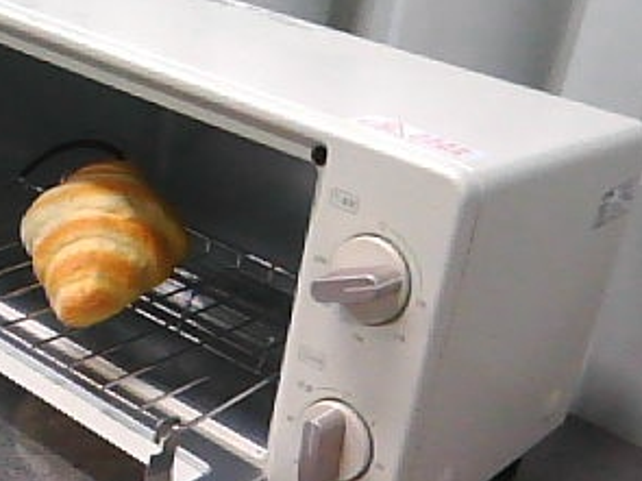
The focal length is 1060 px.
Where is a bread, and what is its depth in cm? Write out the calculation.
Location: (99, 233)
Edge pixels: (40, 278), (161, 201)
Size in the image = √((161 − 40)² + (278 − 201)²) = 143 px
True size ≈ 7.4 cm
Distance = focal length × true size / size in the image = 1060 × 7.4 / 143 = 54.9 cm
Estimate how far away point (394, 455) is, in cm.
44.2
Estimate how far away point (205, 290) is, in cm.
68.8
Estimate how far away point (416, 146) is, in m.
0.415
